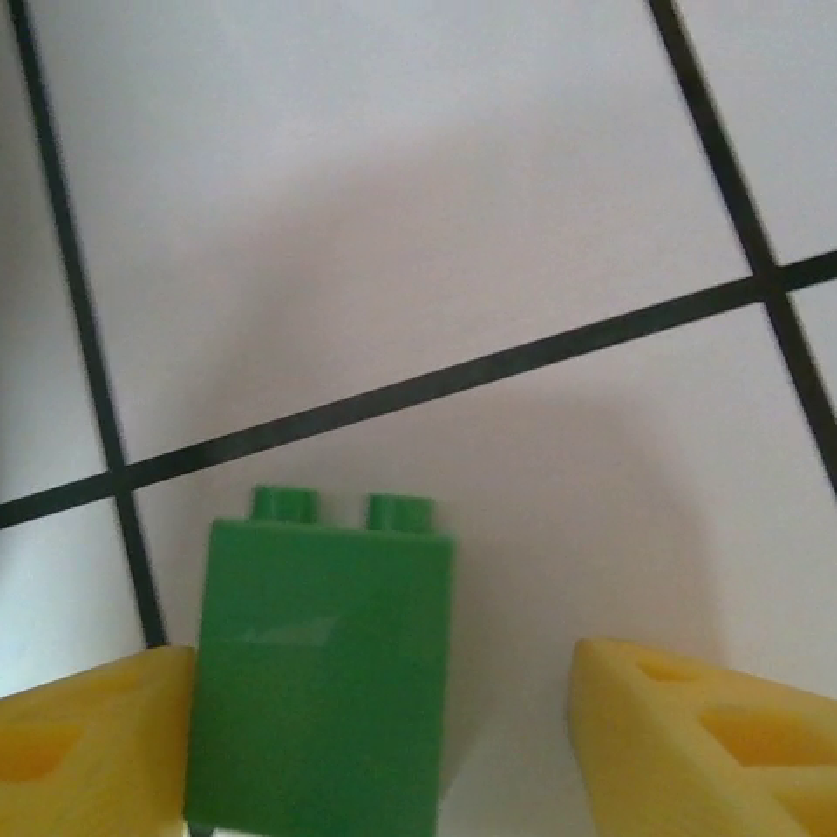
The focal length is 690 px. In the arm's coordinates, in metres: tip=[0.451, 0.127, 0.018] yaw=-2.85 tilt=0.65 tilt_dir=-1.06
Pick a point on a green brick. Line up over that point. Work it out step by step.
Green brick: at (318, 672)
Going straight down, the gripper lands at: (384, 680)
Error right in the image ≈ -0.005 m
Error up in the image ≈ 0.003 m
Image right, in the arm's axes = (cos(yaw), sin(yaw)) = (cos(-2.85), sin(-2.85)) = (-0.958, -0.287)
Image up, in the arm's axes = (-sin(yaw), cos(yaw)) = (0.287, -0.958)
Move = error right × image right + error up × image up = -0.005 × (-0.958, -0.287) + 0.003 × (0.287, -0.958) = (0.006, -0.001) m
New position = tip + move = (0.451, 0.127) + (0.006, -0.001) = (0.457, 0.126) m
Distance to move = √(0.006² + (-0.001)²) = 0.006 m
Lined up to begin with (within 0.02 m)? 0.006 < 0.02, so yes
